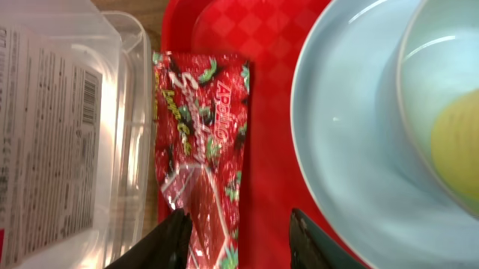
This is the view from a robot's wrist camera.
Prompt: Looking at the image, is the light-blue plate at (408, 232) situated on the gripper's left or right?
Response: right

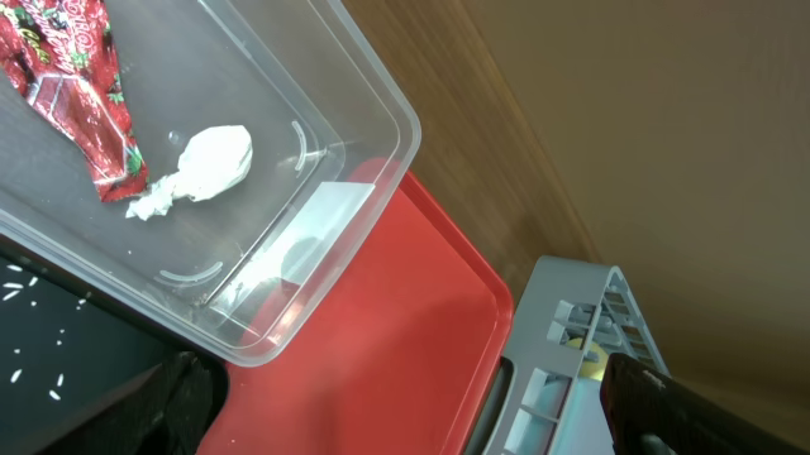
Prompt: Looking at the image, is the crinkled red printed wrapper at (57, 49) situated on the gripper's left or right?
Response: left

